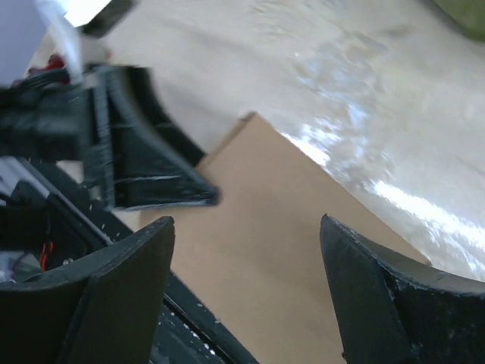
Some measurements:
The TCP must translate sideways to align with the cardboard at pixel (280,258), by 26 millimetres to the right.
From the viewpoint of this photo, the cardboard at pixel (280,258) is 228 millimetres away.
